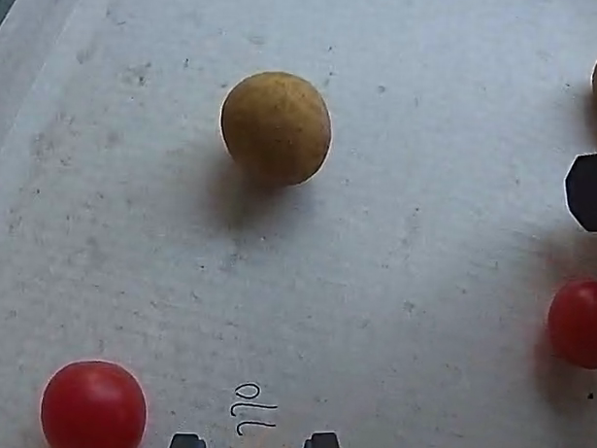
- If a person looks straight into the lens, is the red tomato at (93, 417) on their left side relative to the tan round fruit at (276, 128)?
- no
- Which side of the red tomato at (93, 417), left or right from the camera's view, is nearer to the tan round fruit at (276, 128) for a hand to reach in?
- right
